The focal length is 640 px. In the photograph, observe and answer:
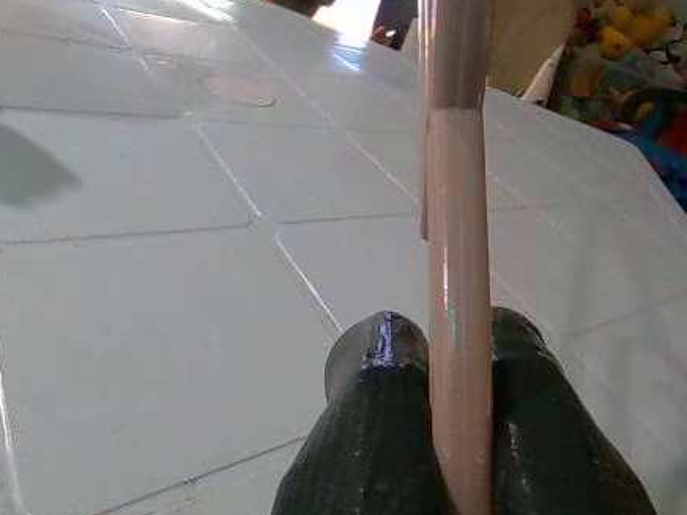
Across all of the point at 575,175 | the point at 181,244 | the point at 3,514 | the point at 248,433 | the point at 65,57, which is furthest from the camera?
the point at 575,175

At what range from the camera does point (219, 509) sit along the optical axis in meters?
0.146

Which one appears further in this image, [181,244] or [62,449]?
[181,244]

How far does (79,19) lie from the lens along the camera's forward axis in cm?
44.4

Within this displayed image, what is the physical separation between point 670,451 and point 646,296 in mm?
139

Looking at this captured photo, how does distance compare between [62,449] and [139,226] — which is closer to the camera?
[62,449]

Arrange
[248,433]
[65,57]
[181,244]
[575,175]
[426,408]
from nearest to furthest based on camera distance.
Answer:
1. [426,408]
2. [248,433]
3. [181,244]
4. [65,57]
5. [575,175]

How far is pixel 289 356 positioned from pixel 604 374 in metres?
0.139

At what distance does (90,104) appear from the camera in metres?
0.319

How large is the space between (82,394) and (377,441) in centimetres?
12.2

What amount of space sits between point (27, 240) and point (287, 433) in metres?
0.105

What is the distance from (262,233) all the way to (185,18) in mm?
360

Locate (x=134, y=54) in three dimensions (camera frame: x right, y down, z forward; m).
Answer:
(-0.129, -0.126, 0.416)

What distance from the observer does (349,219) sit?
0.979ft

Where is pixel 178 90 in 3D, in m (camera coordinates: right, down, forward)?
(-0.094, -0.096, 0.382)

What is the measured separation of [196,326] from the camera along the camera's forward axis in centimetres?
19.8

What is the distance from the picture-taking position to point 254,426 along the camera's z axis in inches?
6.73

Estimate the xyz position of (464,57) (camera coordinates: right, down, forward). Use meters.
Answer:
(0.015, -0.024, 0.078)

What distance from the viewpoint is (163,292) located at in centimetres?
20.7

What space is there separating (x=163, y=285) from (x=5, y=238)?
1.93 inches

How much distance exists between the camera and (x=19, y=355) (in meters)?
0.167

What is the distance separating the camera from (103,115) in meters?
0.312
